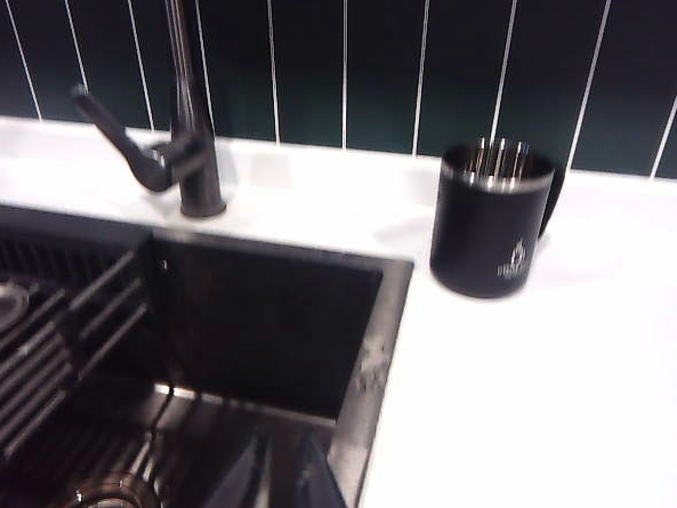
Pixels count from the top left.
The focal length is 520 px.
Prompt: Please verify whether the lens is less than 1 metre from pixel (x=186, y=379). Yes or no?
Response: Yes

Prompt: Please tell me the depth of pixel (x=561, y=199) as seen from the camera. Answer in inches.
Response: About 20.8 inches

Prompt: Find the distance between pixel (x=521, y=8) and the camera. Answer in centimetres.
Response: About 46.0 centimetres

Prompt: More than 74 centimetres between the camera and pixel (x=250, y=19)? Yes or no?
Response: No

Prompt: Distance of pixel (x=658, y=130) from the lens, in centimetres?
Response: About 48.4 centimetres

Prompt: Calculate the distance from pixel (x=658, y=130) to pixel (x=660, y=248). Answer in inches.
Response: About 4.4 inches

